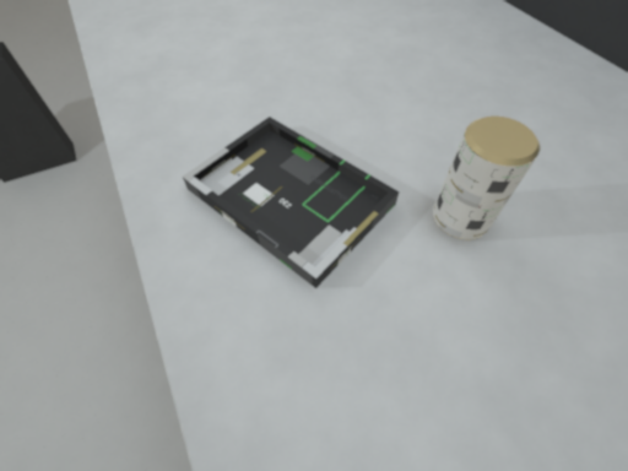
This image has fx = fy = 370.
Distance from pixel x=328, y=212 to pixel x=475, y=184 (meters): 0.159
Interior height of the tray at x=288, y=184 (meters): 0.014
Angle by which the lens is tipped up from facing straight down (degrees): 35
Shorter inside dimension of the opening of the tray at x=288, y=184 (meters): 0.131
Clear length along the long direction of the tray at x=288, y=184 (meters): 0.193
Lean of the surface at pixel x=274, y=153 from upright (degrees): 90
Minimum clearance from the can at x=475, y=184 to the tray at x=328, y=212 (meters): 0.043
